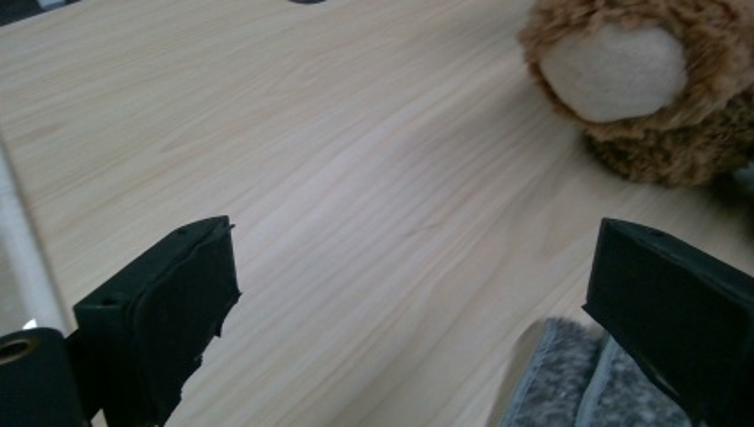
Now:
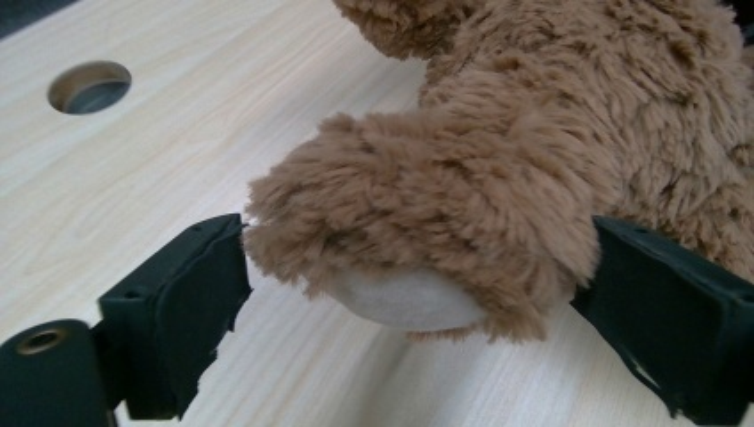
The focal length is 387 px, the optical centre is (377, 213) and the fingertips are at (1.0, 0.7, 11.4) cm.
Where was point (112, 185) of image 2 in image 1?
[325, 53]
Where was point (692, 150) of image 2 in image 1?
out of view
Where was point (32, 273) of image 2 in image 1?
[271, 94]
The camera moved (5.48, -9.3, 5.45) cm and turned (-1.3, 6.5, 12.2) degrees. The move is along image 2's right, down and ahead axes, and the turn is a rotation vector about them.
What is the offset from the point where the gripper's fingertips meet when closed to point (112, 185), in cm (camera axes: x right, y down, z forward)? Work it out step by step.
Match in image 1: (325, 53)
Lens distortion: small
Without the rotation = (325, 53) rotated by (1.3, -6.5, -12.2) degrees = (244, 58)
Parallax in x = 244 − 112 = 132 px
Pixels from centre = 244 − 377 = -133 px
Depth = (focal length × move right − pixels from centre × move ahead) / parallax = (387 × 5.48 − (-133) × 5.45) / 132 = (2120.76 − (-724.85)) / 132 = 2845.61 / 132 = 21.6 cm
Right of the camera = (x − centre x) × depth / focal length = (112 − 377) × 21.6 / 387 = -14.8 cm
Down from the camera = (y − centre y) × depth / focal length = (185 − 213) × 21.6 / 387 = -1.6 cm
From the fingertips = (right, down, depth) − fingertips = (-14.8, -1.6, 21.6) − (1.0, 0.7, 11.4) = (-15.8, -2.3, 10.2) cm
Between the fingers? no
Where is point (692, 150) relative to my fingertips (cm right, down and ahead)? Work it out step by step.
Match in image 1: out of view, so can't triangulate
Depth ≈ 11.3 cm
Right of the camera = (x − centre x) × depth / focal length = (692 − 377) × 11.3 / 387 = 9.2 cm
Down from the camera = (y − centre y) × depth / focal length = (150 − 213) × 11.3 / 387 = -1.8 cm
From the fingertips = (right, down, depth) − fingertips = (9.2, -1.8, 11.3) − (1.0, 0.7, 11.4) = (8.2, -2.5, -0.1) cm
Between the fingers? no
